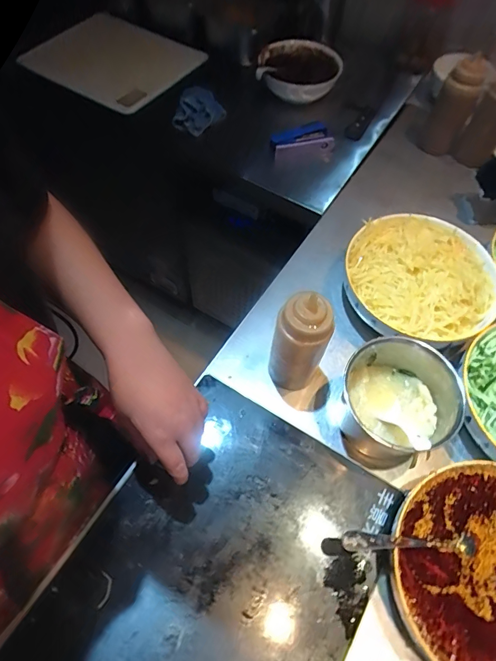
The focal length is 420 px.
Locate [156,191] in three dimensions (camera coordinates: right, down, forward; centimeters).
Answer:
(-23.8, -36.3, 108.4)

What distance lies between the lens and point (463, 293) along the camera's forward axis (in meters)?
0.586

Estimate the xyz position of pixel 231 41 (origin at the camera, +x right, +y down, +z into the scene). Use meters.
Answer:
(-0.036, -0.617, 0.887)

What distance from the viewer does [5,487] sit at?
0.268 m

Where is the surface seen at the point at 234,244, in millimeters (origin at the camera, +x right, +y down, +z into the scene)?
(-33, -205, 993)

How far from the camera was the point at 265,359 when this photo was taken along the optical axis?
1.980 ft

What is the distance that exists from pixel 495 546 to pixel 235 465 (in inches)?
11.78

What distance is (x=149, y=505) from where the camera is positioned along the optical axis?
48.2cm

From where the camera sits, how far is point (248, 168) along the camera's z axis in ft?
2.700

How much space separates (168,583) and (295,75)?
36.90 inches

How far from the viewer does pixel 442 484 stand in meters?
0.480

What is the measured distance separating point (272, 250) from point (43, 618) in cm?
72.0

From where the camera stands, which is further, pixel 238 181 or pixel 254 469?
pixel 238 181

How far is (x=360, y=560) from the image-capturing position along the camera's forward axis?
46.0cm

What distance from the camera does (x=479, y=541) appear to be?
453mm

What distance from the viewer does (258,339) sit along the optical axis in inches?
24.19

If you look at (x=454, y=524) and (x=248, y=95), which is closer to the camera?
(x=454, y=524)

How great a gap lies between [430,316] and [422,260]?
0.088 meters

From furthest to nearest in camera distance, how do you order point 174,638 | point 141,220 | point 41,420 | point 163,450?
point 141,220 > point 174,638 > point 163,450 > point 41,420

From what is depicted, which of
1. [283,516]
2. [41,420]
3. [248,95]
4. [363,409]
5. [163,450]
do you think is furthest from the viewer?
[248,95]

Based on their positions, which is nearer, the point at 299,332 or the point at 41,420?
the point at 41,420

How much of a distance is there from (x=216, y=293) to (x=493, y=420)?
80.0 cm

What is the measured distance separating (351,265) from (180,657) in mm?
533
